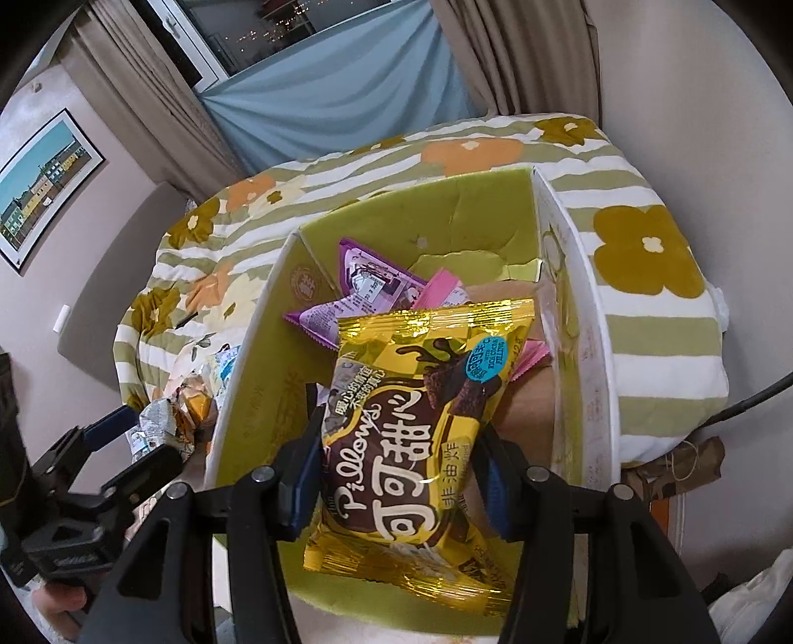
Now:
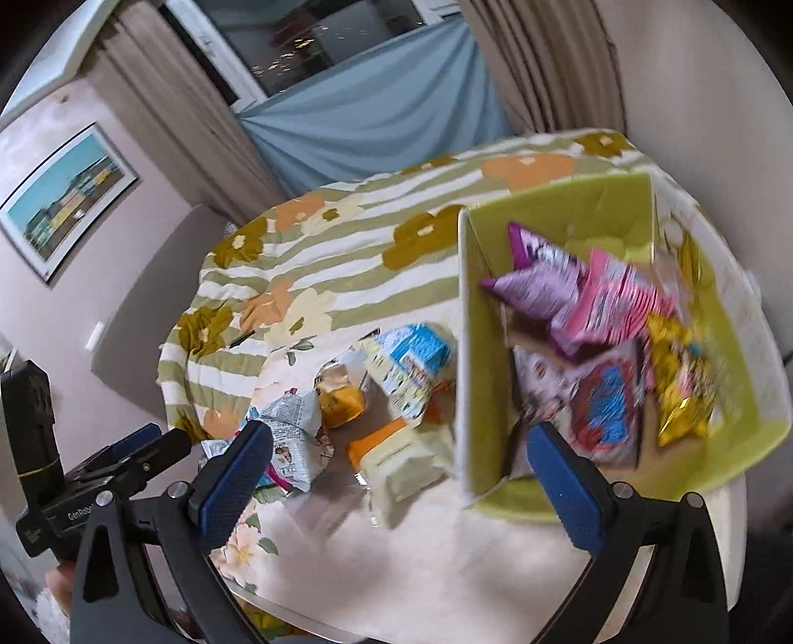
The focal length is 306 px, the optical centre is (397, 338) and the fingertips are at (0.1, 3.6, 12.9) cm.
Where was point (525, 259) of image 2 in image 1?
[345, 285]
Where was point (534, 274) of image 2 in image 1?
[333, 307]
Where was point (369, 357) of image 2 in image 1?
[211, 372]
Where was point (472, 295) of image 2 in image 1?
[262, 327]
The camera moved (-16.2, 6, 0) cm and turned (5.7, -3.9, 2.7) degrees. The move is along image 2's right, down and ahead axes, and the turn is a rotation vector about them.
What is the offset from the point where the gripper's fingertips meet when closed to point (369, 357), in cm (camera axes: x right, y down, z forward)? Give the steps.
Match in image 1: (211, 372)
Lens distortion: too large to triangulate
Depth: about 31.2 cm
Right of the camera = (x - centre x) * depth / focal length = (369 - 397) * 31.2 / 306 = -2.9 cm
Down from the camera = (y - centre y) * depth / focal length = (357 - 338) * 31.2 / 306 = 1.9 cm
Offset = (right, down, depth) - fingertips = (-2.9, 1.9, 31.2) - (0.1, 3.6, 12.9) = (-3.0, -1.7, 18.3) cm
Between the fingers? no
